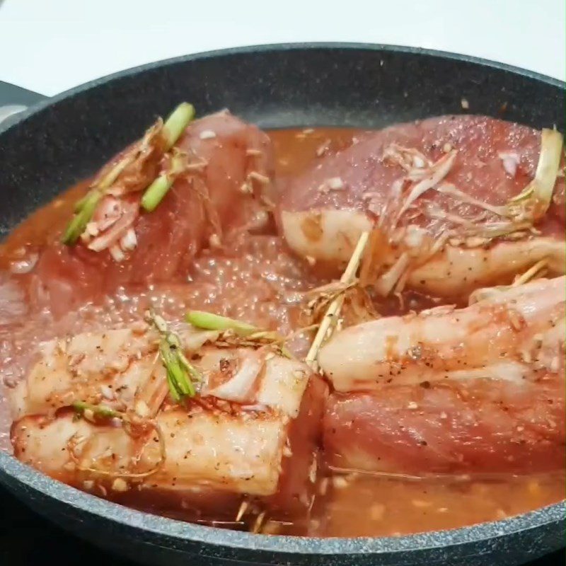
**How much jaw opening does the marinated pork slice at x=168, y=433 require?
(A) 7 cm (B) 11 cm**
(A)

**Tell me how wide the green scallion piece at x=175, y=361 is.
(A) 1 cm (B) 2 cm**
(A)

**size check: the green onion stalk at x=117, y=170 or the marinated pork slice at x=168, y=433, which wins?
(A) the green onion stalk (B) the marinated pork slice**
(B)

